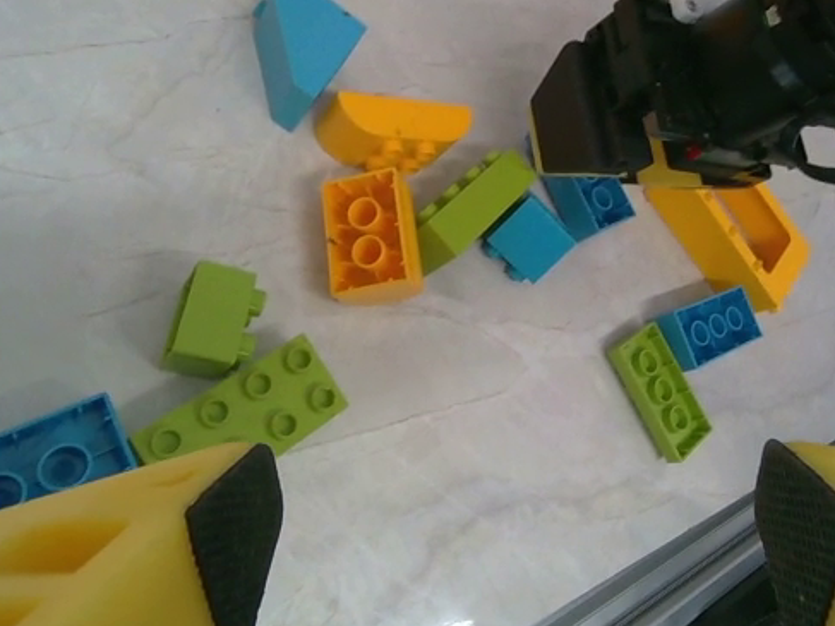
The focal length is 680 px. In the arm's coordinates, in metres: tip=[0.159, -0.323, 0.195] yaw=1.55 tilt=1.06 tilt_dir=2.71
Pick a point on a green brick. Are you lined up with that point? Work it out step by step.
Green brick: pixel (654, 381)
Spot straight below the gripper: (208, 533)
Offset right in the picture: about 0.196 m
Offset up in the picture: about 0.074 m
Picture right, in the arm's axes = (cos(yaw), sin(yaw)) = (cos(1.55), sin(1.55)) = (0.021, 1.000)
Picture up, in the arm's axes = (-sin(yaw), cos(yaw)) = (-1.000, 0.021)
Move = offset right * picture right + offset up * picture up = 0.196 * (0.021, 1.000) + 0.074 * (-1.000, 0.021) = (-0.070, 0.198) m
Goal = tip + move = (0.159, -0.323) + (-0.070, 0.198) = (0.089, -0.125) m
Length of the move = sqrt((-0.070)^2 + 0.198^2) = 0.210 m
Lined up (within 0.02 m)? 0.210 >= 0.02, so no
